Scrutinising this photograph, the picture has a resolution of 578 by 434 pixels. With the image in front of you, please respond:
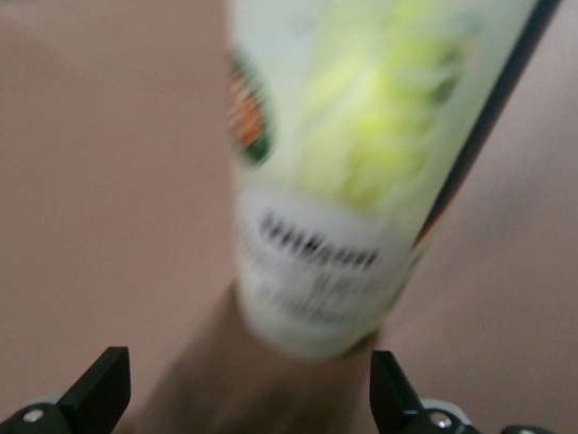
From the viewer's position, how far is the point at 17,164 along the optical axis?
0.24 metres

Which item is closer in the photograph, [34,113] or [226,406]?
[226,406]

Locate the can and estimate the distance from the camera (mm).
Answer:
(359, 174), 103 mm

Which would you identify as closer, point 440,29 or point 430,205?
point 440,29

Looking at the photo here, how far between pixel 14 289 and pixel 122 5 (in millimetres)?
330

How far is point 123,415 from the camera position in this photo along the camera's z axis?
0.16m

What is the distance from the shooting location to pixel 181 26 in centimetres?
38.6

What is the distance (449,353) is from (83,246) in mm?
189

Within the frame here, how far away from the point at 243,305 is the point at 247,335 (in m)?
0.01

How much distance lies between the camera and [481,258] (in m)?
0.23

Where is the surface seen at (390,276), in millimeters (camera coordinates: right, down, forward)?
(34, 20, 138)

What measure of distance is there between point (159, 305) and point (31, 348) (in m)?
0.06

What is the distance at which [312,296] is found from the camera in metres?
0.14

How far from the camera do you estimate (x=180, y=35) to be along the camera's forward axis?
37.5cm

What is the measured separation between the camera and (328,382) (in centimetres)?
17.5

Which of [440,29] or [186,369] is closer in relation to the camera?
[440,29]

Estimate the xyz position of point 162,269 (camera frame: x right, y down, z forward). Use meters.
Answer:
(-0.064, 0.027, 0.205)

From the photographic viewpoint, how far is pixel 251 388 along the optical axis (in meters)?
0.17
